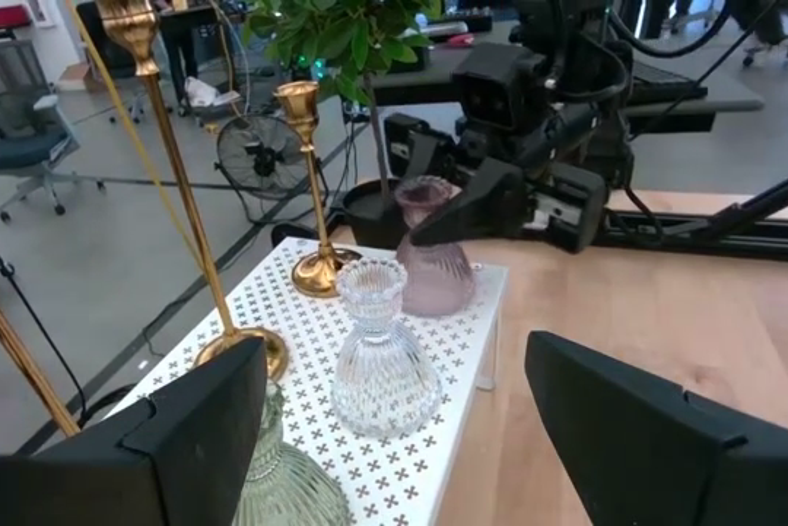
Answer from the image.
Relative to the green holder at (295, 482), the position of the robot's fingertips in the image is higher.
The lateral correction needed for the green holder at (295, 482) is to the left.
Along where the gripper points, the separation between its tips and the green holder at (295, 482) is 6.3 centimeters.
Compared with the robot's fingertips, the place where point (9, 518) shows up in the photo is lower.
